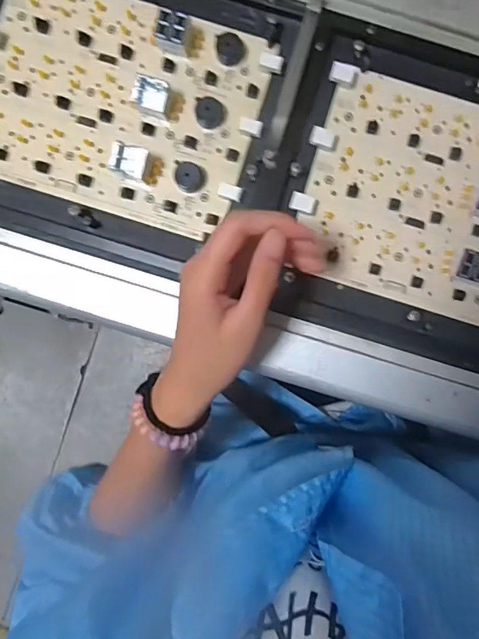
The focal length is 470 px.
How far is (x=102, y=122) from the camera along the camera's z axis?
15.15 inches

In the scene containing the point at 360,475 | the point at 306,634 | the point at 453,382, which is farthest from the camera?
the point at 453,382

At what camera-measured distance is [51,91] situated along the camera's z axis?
0.388m

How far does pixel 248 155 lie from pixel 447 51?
0.173m

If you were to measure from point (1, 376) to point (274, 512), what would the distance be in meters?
1.070

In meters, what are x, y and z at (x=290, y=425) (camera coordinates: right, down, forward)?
(0.056, 0.104, 0.473)

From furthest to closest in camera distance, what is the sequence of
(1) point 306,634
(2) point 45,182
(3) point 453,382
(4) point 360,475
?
(2) point 45,182 > (3) point 453,382 > (4) point 360,475 > (1) point 306,634

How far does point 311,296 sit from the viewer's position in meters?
0.365

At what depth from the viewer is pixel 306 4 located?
355 mm

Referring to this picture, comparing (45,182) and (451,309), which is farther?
(45,182)

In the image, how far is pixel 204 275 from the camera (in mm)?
287

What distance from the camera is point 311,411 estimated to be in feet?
1.612

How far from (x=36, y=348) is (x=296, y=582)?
102.9 centimetres

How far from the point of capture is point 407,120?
0.358 metres

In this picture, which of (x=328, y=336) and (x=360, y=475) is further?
(x=328, y=336)

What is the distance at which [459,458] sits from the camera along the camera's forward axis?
345 millimetres

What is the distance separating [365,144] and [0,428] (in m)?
1.118

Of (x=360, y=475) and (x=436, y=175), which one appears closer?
(x=360, y=475)

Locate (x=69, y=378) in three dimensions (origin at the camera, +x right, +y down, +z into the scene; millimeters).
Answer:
(-380, 133, 1165)

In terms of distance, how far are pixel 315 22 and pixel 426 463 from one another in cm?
34.2

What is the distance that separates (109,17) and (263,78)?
13.2 cm

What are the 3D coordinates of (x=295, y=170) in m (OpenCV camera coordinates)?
(0.046, -0.116, 0.359)

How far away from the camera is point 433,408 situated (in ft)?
1.151
